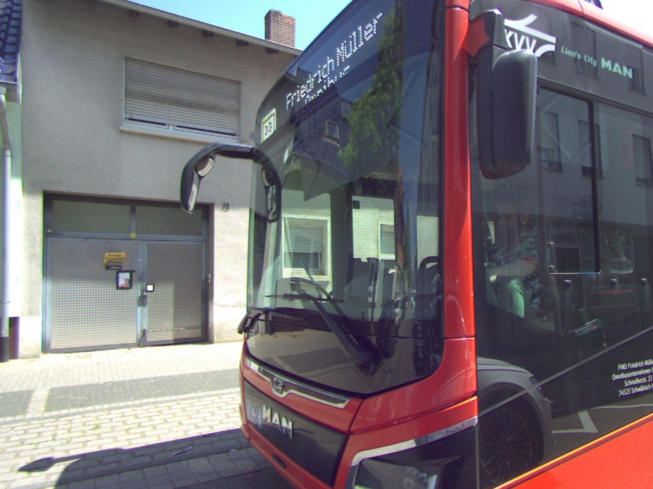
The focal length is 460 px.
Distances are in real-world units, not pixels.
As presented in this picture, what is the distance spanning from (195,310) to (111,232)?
215cm

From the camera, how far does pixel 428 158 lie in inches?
98.7

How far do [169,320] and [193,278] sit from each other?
2.98 feet

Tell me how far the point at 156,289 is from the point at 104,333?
3.87 ft

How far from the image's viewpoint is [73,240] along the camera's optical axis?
8.71 meters

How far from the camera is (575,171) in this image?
2.02 m

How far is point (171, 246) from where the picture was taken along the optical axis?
31.3 feet

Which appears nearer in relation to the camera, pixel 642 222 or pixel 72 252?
pixel 642 222

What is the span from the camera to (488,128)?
79.6 inches

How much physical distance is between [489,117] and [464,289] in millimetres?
775

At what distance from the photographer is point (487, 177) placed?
1998 millimetres

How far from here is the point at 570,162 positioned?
72.2 inches

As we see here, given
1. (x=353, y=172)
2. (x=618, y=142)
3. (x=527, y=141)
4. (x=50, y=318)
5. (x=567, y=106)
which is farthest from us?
(x=50, y=318)

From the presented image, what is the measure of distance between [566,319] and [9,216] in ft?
27.9

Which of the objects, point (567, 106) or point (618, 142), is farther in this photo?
point (618, 142)

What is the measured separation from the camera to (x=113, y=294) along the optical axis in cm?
901

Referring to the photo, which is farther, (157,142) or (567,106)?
(157,142)

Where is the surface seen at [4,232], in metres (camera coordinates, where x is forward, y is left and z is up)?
(7.86, 5.15, 0.17)

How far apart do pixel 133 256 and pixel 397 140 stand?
766 centimetres

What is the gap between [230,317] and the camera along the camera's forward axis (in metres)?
9.69

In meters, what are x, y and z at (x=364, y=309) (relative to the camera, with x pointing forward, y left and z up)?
(4.42, -0.37, -0.60)

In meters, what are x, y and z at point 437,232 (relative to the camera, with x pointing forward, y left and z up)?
(4.70, -1.14, 0.12)

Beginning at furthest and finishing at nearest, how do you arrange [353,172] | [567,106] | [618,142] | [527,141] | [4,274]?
[4,274] > [353,172] > [618,142] > [527,141] > [567,106]
